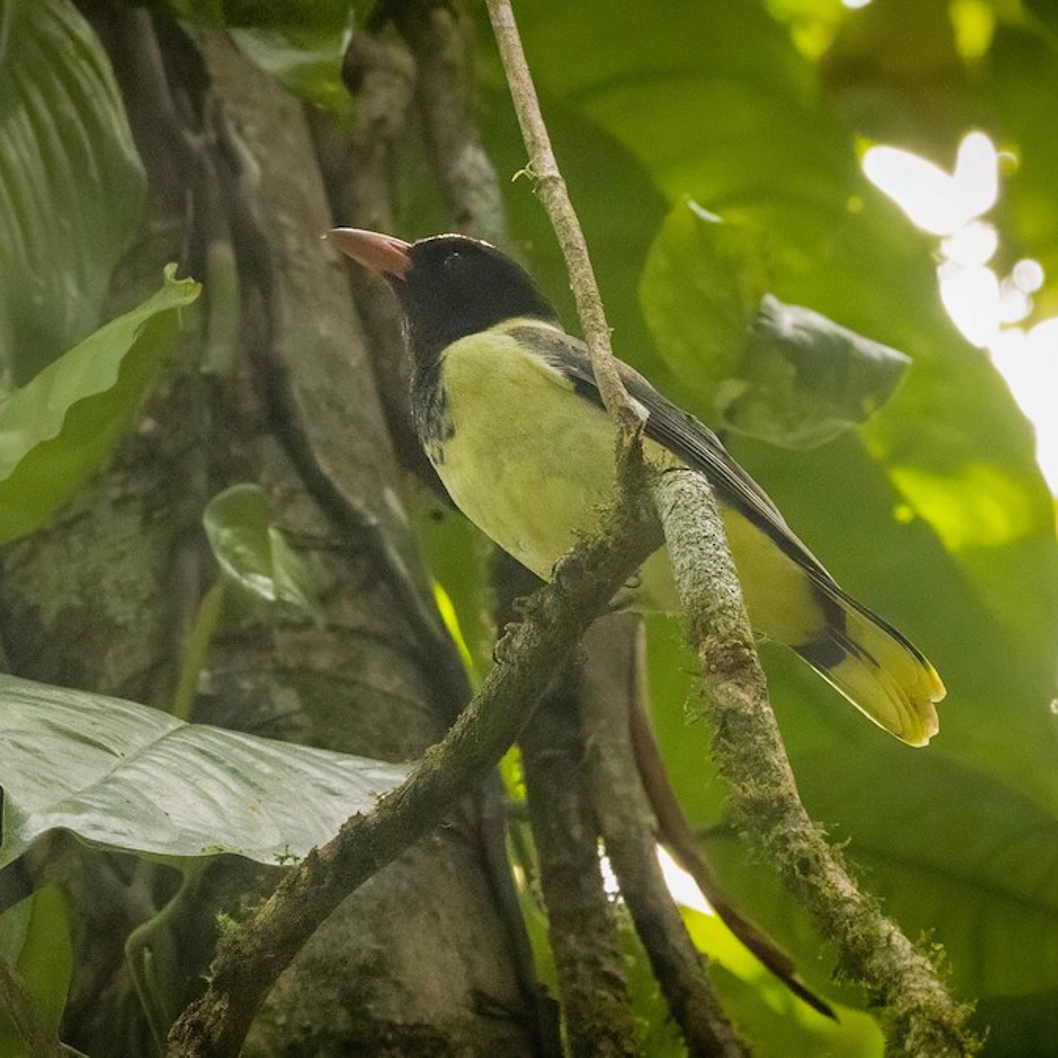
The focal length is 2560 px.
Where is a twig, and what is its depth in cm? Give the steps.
Pixel: (417, 795)
Endpoints: (179, 1055), (648, 518)
Size in pixels = √((648 - 179)² + (1055 - 518)²) = 713 px
Physical size ≈ 16.5 cm
Depth = focal length · physical size / size in pixels = 2560 · 16.5 / 713 = 59.2 cm
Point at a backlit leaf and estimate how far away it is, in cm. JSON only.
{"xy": [149, 775], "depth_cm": 63.2}
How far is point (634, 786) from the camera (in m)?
0.840
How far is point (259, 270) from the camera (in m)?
0.900
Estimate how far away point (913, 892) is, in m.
0.861
